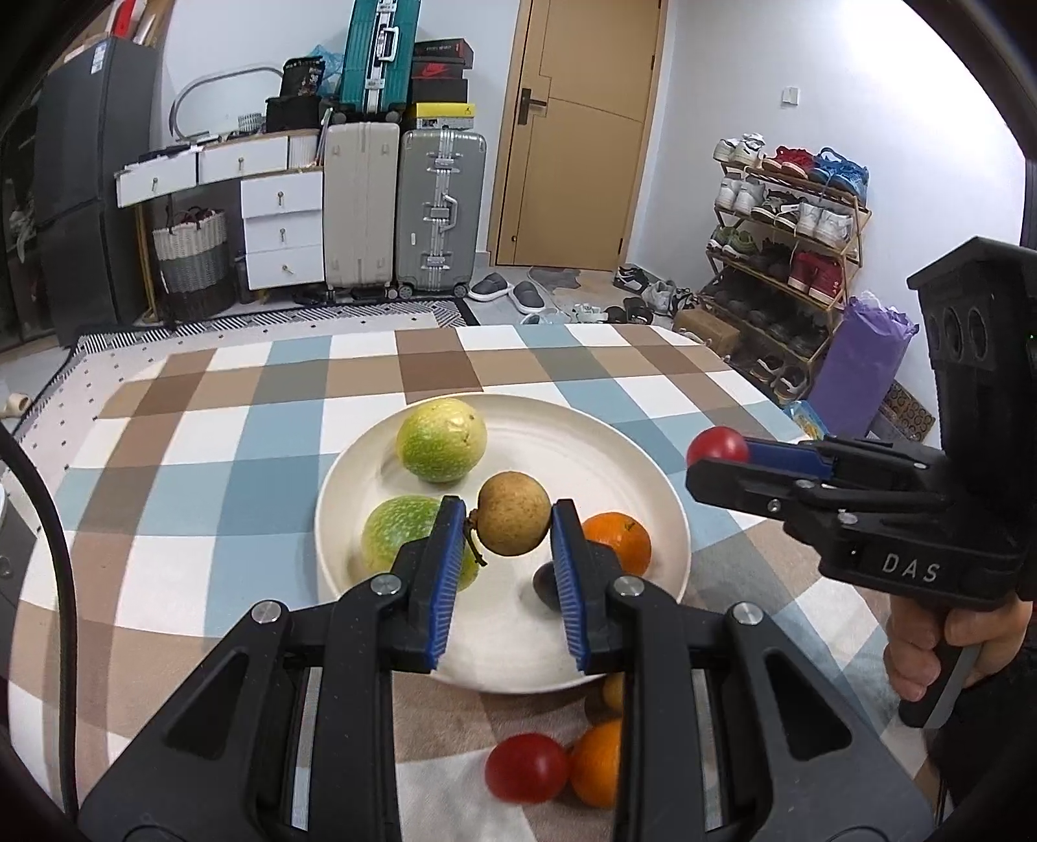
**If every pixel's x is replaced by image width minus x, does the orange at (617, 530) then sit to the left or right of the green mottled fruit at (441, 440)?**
Left

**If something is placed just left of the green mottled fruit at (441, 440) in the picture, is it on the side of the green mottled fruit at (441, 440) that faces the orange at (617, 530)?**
No

